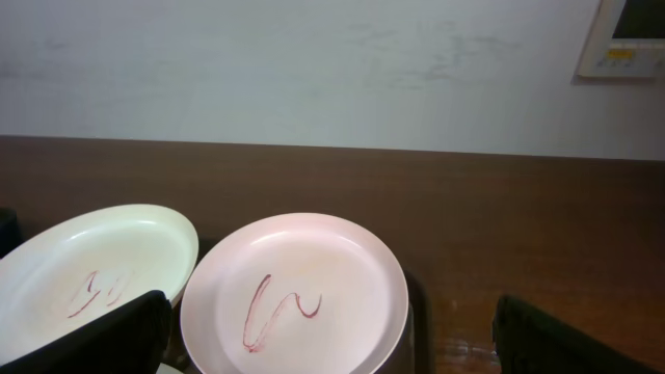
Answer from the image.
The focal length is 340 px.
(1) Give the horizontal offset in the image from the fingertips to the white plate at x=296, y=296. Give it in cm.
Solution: 2.9cm left
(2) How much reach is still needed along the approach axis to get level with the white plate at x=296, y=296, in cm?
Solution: 15.4cm
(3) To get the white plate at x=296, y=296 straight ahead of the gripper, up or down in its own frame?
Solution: down
